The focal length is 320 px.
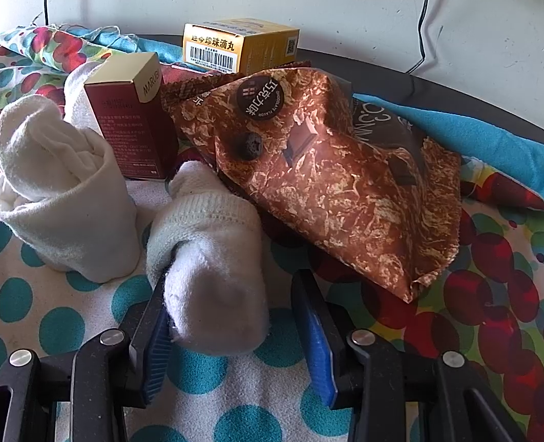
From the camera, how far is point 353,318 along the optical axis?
123 mm

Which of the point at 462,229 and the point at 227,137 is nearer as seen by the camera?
the point at 227,137

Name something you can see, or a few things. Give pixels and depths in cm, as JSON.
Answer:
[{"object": "rolled white sock", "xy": [212, 255], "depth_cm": 9.1}, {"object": "brown snack bag", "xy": [320, 168], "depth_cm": 10.3}, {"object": "yellow box", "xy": [238, 45], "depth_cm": 17.1}, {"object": "red box", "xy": [130, 117], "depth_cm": 12.4}]

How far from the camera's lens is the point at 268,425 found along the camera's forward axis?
0.097 metres

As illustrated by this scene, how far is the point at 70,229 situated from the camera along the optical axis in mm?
95

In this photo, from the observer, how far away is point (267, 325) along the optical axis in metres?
0.100

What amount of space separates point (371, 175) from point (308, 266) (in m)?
0.052

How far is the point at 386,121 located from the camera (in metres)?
0.139

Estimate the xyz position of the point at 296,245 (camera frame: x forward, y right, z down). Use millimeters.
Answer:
(141, 11, 11)

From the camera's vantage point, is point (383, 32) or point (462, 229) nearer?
point (462, 229)

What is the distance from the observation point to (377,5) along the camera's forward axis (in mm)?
214

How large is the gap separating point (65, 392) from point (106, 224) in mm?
65

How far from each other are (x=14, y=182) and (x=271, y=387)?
0.117m

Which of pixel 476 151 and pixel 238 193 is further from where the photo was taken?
pixel 476 151

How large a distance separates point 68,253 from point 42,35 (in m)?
0.281

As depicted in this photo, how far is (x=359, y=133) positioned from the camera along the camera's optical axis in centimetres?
12.8

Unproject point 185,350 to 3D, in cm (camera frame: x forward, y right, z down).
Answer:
(11.1, -3.2, 5.0)

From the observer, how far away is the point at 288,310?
0.123 m
